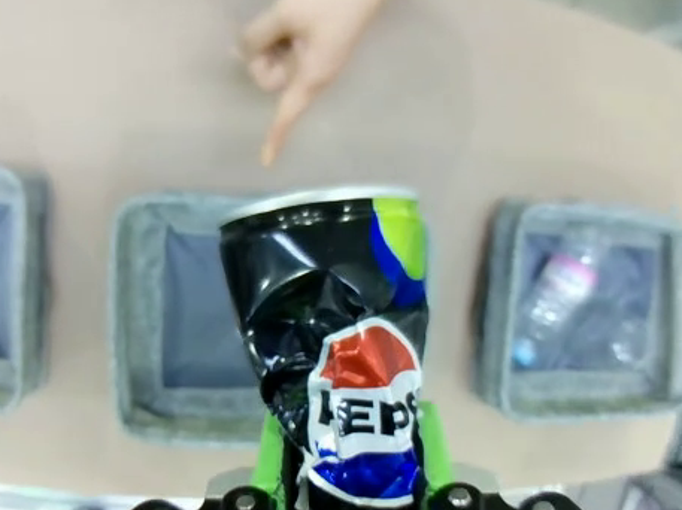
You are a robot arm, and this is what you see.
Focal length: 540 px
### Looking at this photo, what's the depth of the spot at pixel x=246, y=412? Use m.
0.538

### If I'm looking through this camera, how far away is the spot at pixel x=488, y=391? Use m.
0.545

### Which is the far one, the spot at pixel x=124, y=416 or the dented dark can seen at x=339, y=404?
spot at pixel x=124, y=416

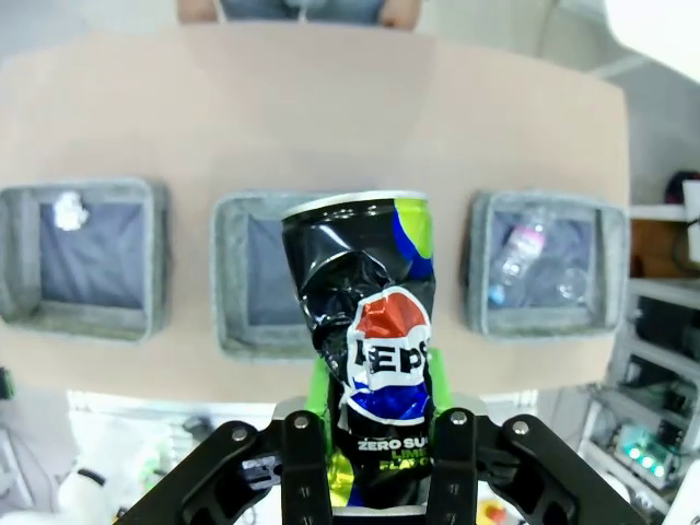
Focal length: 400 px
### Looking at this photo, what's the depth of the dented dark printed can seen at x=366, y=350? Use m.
0.110

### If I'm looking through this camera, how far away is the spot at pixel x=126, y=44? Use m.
0.502

